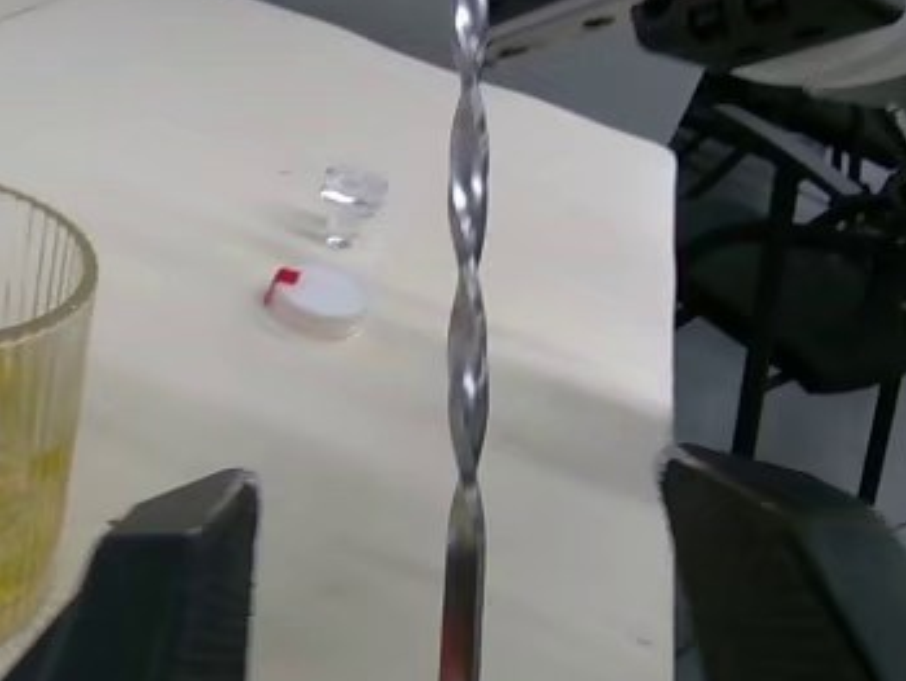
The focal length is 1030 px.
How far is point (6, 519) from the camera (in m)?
0.227
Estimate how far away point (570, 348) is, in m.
0.449
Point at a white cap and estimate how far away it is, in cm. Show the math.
Position in the image: (319, 301)
Endpoints: (270, 285), (364, 316)
Apparent size = √((364 - 270)² + (316 - 285)²) = 99 px
Physical size ≈ 3.9 cm
Distance = focal length · physical size / apparent size = 1030 · 3.9 / 99 = 40.6 cm
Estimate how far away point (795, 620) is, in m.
0.071
